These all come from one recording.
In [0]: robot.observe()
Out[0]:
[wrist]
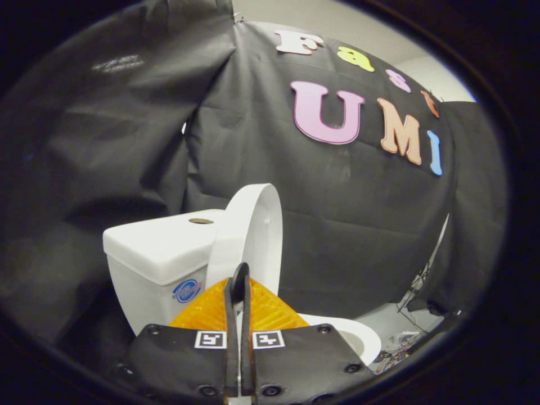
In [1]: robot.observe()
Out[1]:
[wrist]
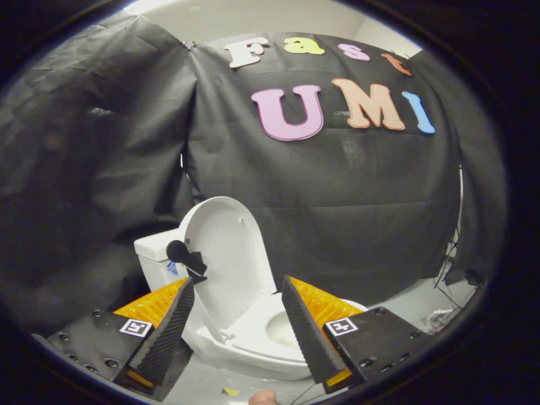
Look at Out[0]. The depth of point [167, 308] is 15 centimeters.
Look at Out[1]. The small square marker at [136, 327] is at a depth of 5 centimeters.
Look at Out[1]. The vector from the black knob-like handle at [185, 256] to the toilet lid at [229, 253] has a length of 21 centimeters.
